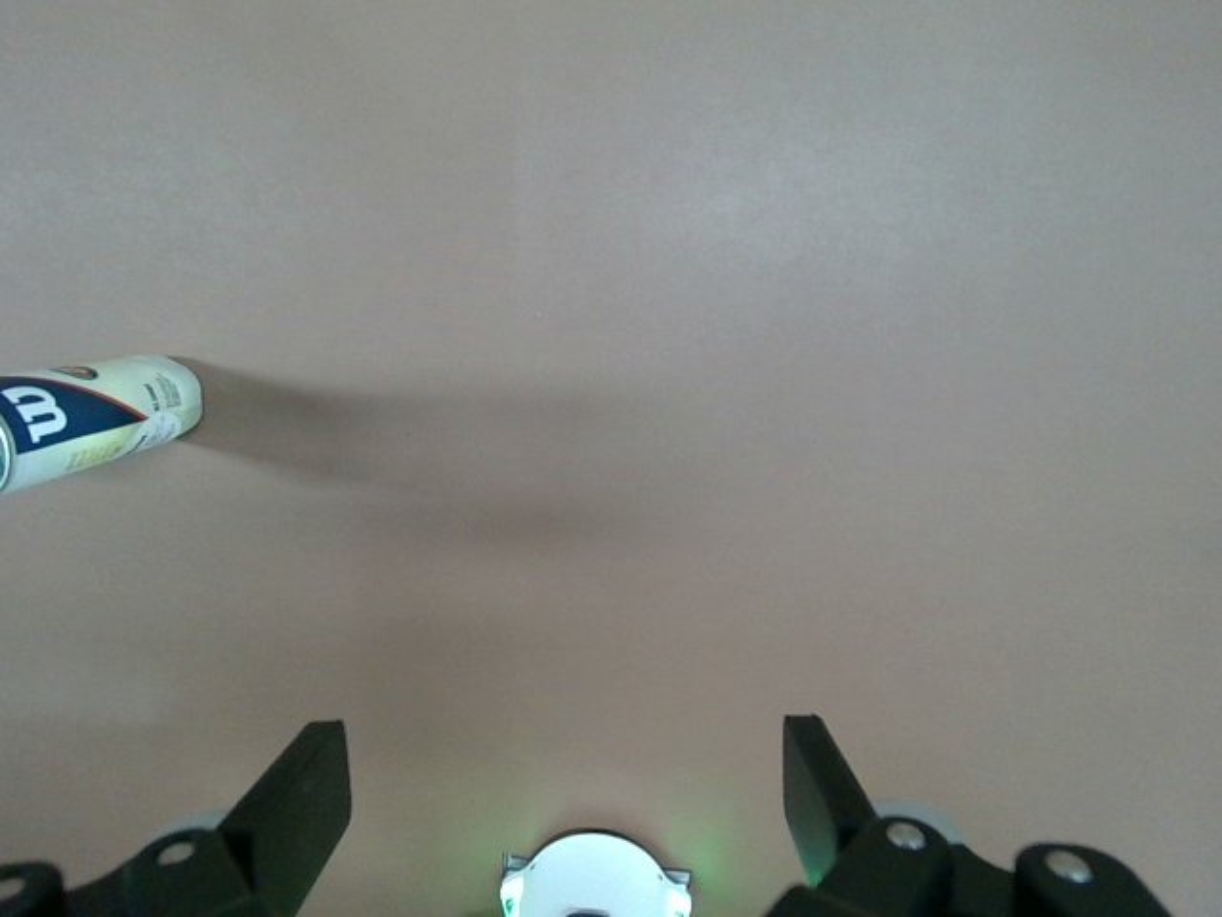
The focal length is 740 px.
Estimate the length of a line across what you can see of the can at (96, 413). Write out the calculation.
Real size ≈ 7.1 cm
Edge pixels: (89, 364), (104, 461)
Apparent size = sqrt((104 - 89)^2 + (461 - 364)^2) = 98 px
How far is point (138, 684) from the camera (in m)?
0.706
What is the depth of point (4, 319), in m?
0.628
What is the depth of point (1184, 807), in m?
0.676
